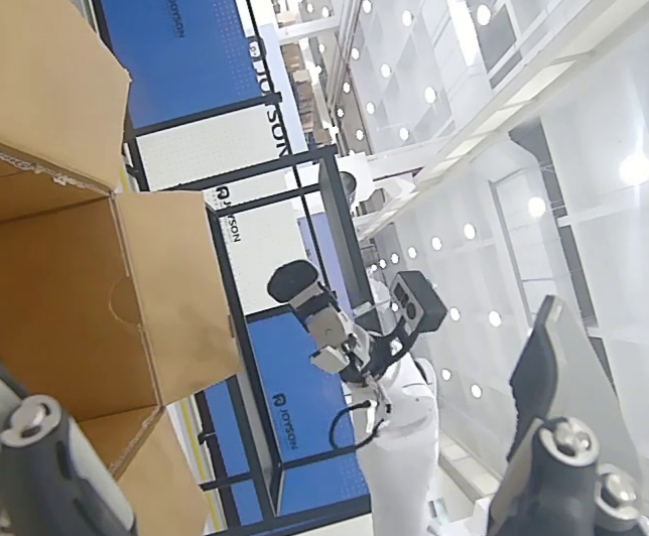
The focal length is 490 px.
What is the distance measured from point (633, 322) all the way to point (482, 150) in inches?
107.34

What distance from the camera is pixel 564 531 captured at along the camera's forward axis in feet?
0.220

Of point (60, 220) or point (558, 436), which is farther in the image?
point (60, 220)

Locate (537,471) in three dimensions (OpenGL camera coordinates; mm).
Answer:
(34, -32, -75)

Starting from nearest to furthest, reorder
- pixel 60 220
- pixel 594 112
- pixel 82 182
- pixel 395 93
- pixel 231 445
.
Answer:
pixel 82 182, pixel 60 220, pixel 231 445, pixel 594 112, pixel 395 93

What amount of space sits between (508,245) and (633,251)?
5.203 feet

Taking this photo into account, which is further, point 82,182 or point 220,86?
point 220,86

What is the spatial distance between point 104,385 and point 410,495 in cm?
41.2

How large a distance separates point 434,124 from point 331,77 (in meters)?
1.472

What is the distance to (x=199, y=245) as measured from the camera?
585 mm

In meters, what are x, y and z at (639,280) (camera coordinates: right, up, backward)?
(2.995, -0.118, -4.594)

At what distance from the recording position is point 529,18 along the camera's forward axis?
195.34 inches

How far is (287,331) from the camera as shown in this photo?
10.651 ft

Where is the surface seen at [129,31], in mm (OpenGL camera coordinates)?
(-1307, 1586, -3189)

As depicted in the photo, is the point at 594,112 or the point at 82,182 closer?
the point at 82,182

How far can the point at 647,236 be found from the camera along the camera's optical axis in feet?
14.597

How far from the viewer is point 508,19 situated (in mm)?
5221

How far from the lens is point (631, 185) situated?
14.851 feet

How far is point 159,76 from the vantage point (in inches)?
125.73

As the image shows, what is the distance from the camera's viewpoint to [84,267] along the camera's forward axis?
0.477 metres

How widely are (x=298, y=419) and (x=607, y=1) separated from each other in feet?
13.480

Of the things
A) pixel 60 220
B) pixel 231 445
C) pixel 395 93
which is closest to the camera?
pixel 60 220

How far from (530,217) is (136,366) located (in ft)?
19.388
